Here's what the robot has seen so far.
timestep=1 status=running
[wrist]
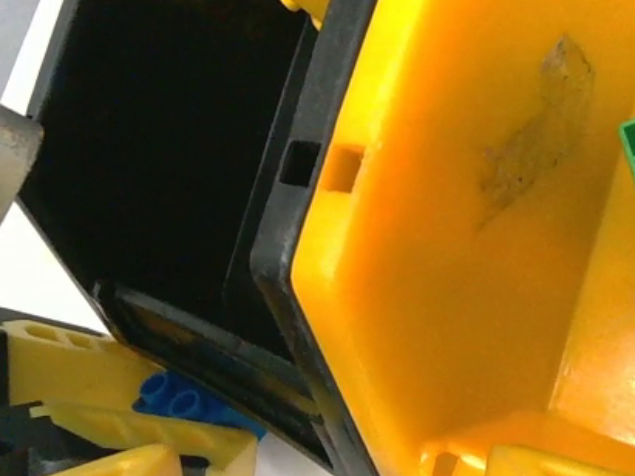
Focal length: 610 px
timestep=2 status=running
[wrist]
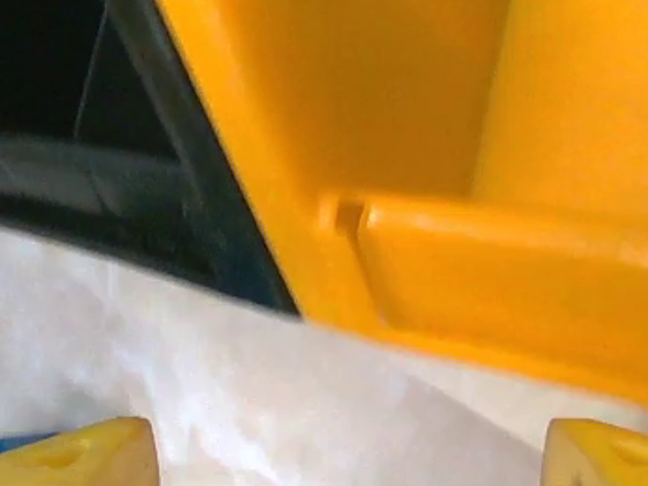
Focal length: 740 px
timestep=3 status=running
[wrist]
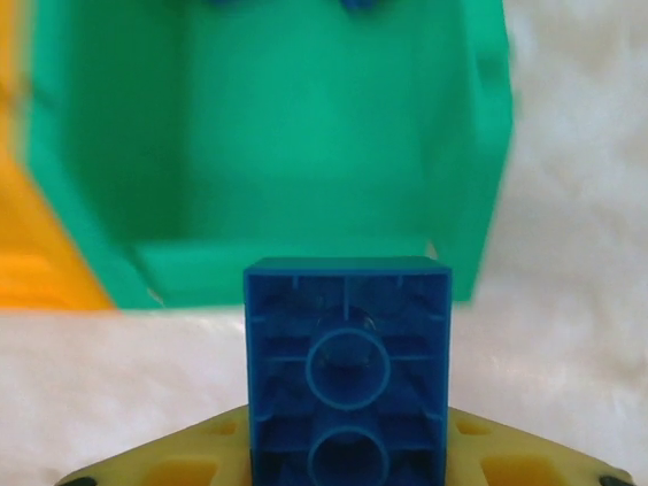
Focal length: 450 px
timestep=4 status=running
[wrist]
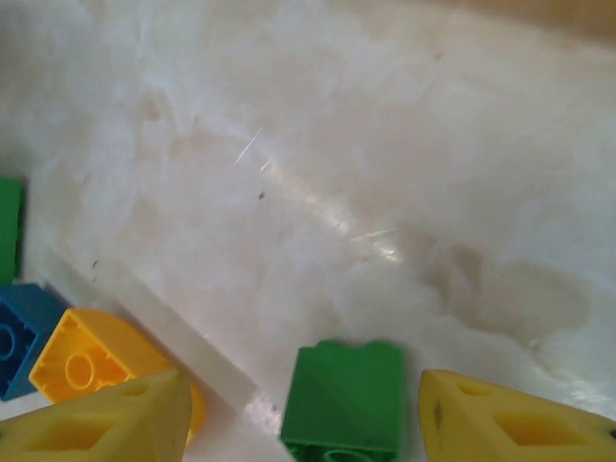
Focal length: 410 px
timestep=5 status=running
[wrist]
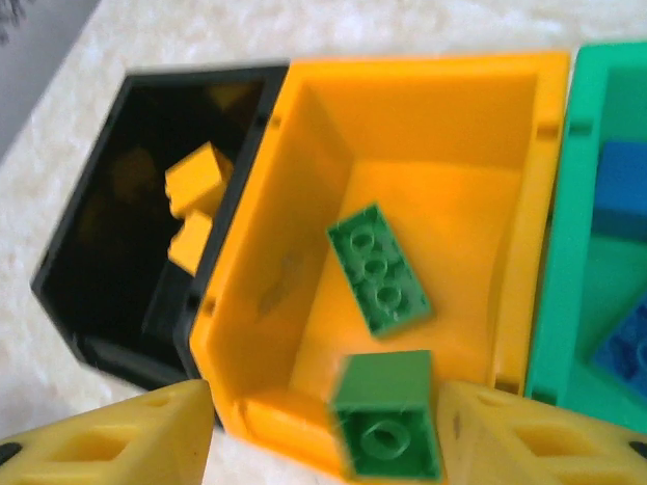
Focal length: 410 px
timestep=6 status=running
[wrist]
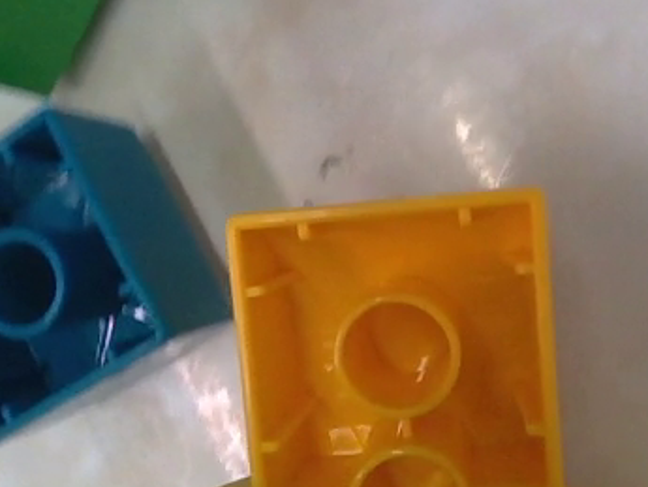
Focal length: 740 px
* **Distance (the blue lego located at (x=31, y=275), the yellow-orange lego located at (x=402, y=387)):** 5 centimetres
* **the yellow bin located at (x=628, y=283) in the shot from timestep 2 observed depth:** 8 centimetres
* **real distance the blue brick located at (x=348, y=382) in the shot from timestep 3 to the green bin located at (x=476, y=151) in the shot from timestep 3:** 6 centimetres
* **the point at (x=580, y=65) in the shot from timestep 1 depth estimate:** 12 centimetres
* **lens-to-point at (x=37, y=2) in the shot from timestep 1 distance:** 47 centimetres
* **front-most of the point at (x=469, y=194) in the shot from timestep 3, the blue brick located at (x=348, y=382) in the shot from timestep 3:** The blue brick located at (x=348, y=382) in the shot from timestep 3
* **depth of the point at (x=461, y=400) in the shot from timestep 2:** 14 centimetres
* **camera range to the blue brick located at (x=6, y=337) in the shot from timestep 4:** 16 centimetres
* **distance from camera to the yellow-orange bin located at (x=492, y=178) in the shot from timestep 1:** 10 centimetres
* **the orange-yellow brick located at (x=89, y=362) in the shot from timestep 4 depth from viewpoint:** 14 centimetres
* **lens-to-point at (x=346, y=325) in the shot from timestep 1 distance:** 9 centimetres
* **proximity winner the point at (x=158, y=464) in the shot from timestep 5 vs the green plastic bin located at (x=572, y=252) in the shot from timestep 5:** The point at (x=158, y=464) in the shot from timestep 5
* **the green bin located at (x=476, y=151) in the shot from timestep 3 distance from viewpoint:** 11 centimetres
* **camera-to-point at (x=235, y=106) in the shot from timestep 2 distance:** 9 centimetres
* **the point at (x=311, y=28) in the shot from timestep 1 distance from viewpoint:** 22 centimetres
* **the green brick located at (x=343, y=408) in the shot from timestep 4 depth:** 11 centimetres
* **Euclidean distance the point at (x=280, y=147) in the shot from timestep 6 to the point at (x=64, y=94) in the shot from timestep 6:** 4 centimetres
